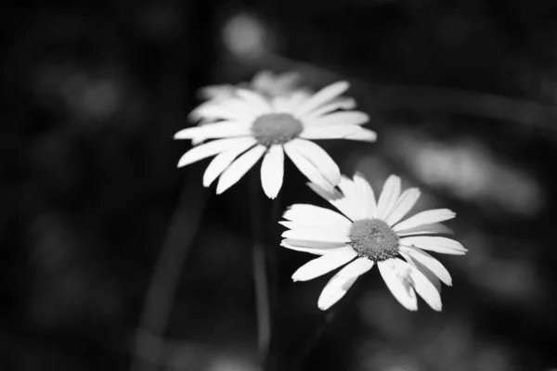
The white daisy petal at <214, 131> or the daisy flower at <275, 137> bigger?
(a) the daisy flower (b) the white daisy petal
a
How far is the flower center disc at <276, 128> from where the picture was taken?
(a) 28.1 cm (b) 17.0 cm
b
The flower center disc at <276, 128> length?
1.3 cm
